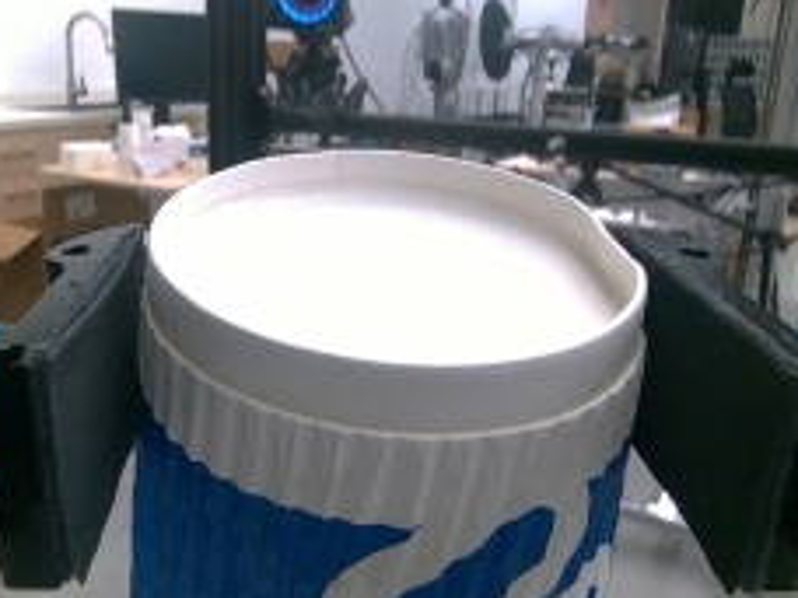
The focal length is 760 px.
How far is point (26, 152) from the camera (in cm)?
280.4
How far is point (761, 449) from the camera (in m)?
0.070
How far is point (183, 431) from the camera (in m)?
0.079
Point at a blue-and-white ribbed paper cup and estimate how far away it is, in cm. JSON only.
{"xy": [393, 299], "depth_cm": 8.5}
